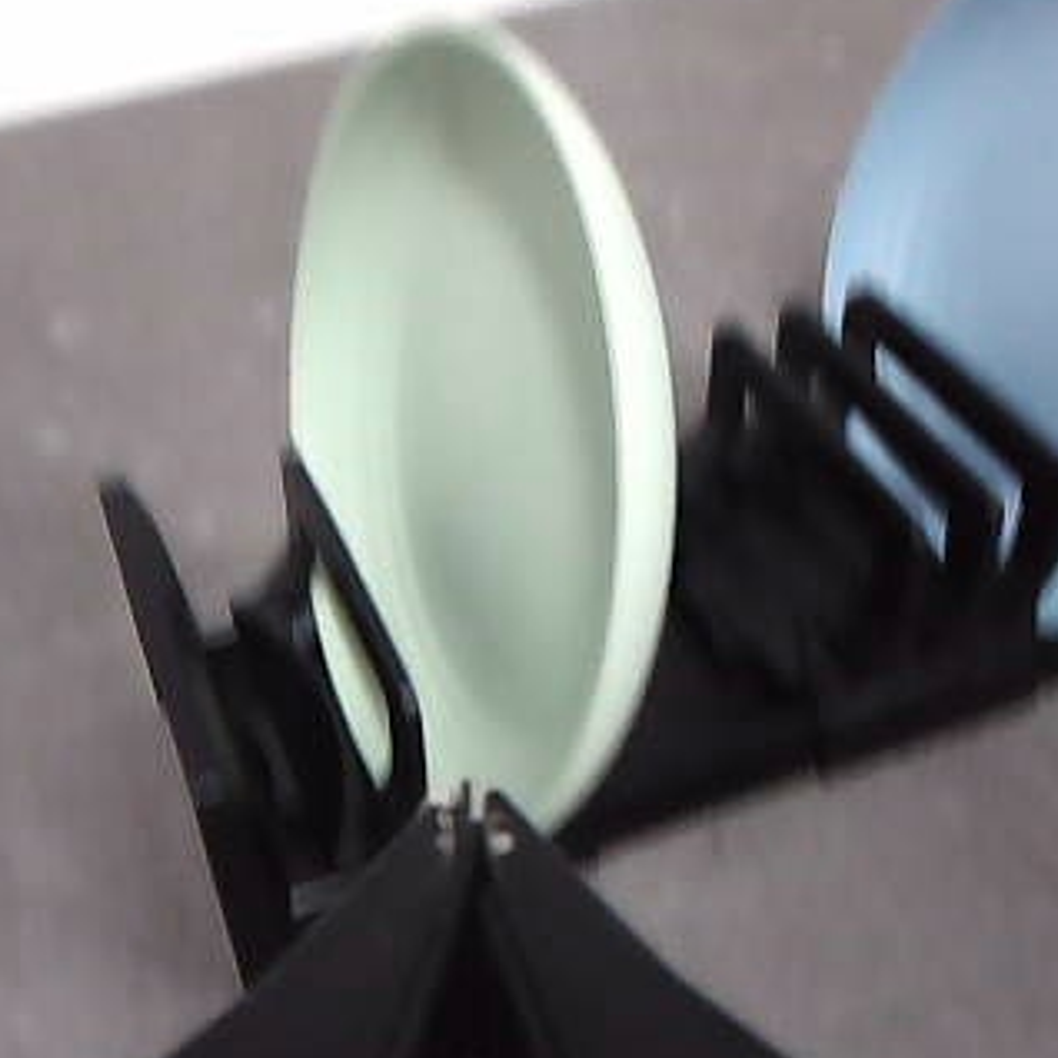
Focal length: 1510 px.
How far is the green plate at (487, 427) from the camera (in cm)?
36.6
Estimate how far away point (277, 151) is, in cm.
71.0
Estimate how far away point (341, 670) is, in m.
0.439
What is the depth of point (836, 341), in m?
0.445
